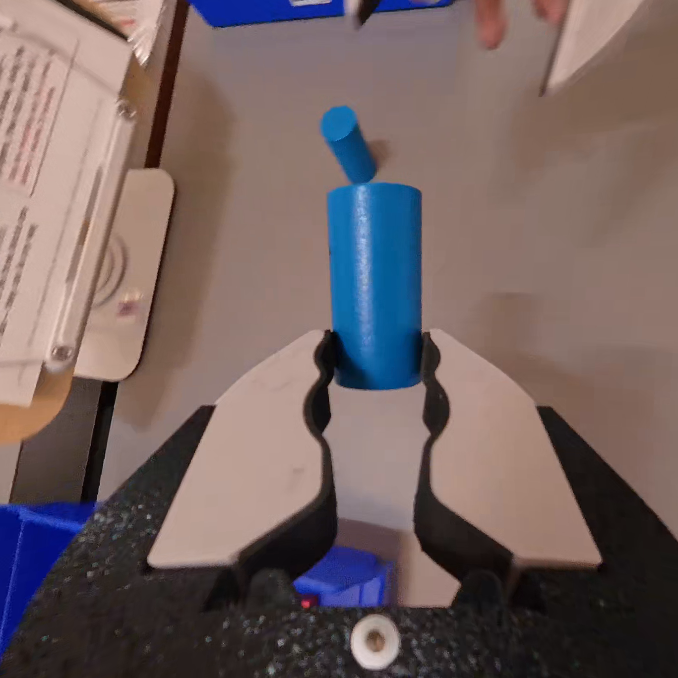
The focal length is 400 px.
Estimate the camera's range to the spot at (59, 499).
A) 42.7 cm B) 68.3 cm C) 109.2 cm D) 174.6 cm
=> A)
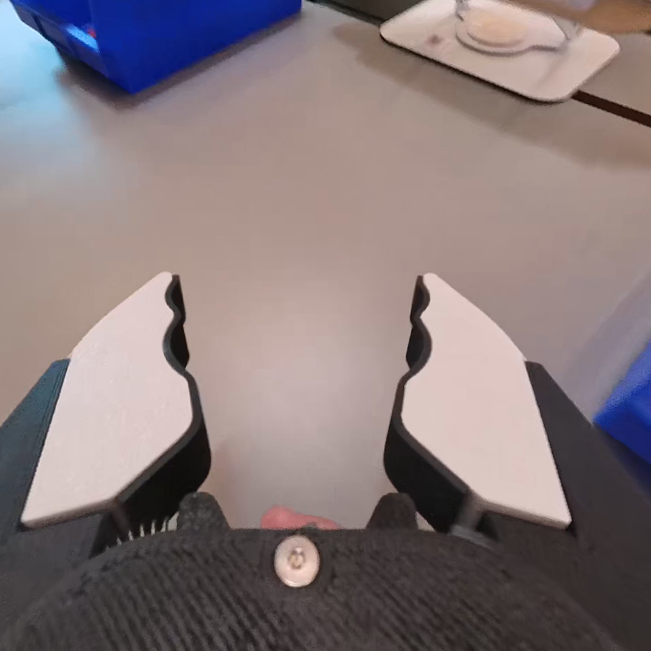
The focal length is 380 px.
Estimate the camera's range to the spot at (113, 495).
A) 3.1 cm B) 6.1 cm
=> B)
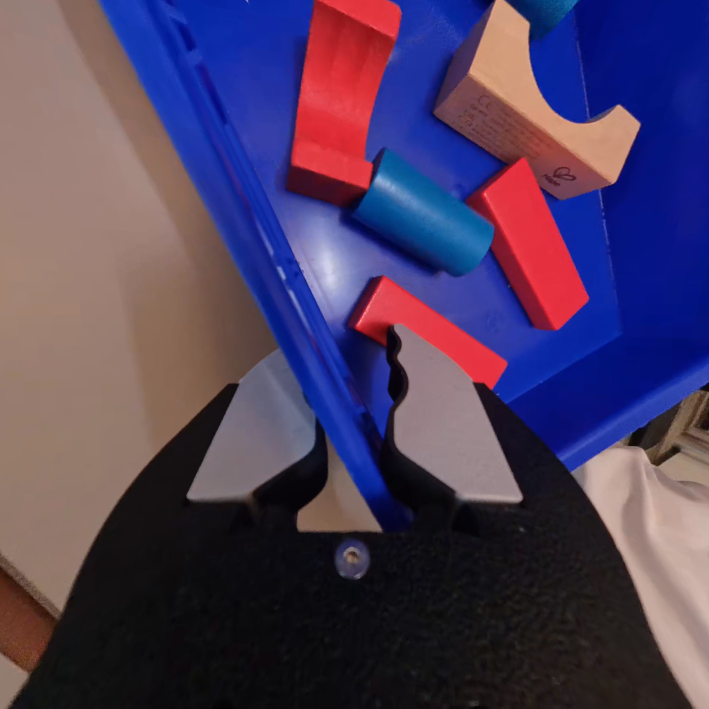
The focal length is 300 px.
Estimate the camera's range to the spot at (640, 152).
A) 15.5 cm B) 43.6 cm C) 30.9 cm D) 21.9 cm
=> A)
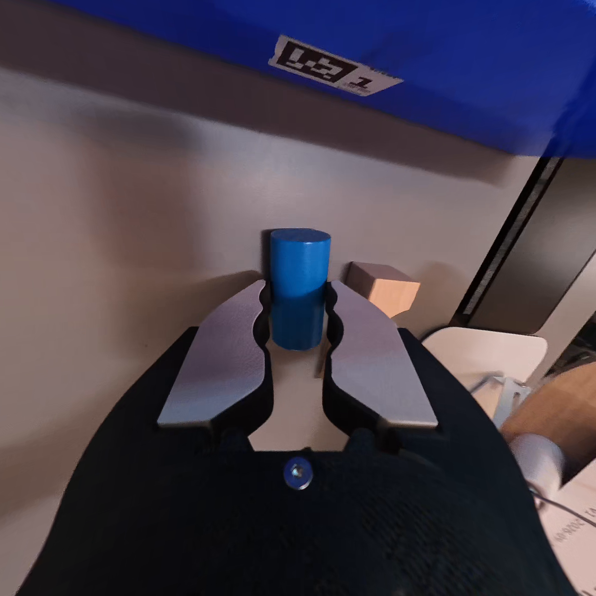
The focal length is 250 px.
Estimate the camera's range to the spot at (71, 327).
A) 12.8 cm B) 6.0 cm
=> A)
